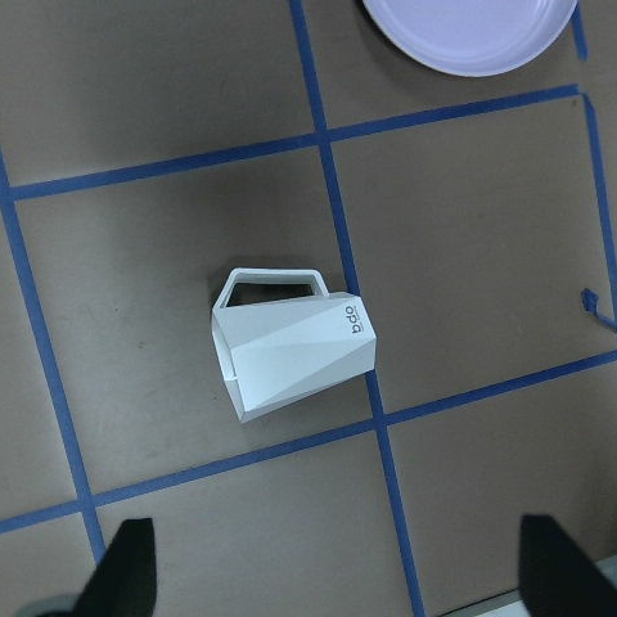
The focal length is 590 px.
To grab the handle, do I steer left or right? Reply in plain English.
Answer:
The side of the gripper that the handle is on is the left.
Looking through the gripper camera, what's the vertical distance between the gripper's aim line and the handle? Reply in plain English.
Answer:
In the gripper's frame, the handle sits relative to its pointing line, up or down, at 5.3cm up.
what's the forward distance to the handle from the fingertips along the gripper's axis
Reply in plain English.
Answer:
Only counting the approach direction, the handle is forward of the fingertip plane by 29.7cm.
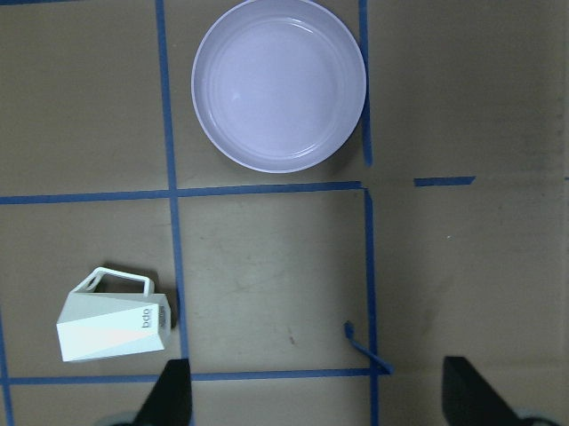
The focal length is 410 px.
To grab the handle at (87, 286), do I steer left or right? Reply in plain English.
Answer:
The side of the gripper that the handle at (87, 286) is on is the left.
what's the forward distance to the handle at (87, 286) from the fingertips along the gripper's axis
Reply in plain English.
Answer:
Only counting the approach direction, the handle at (87, 286) is forward of the fingertip plane by 34.0cm.
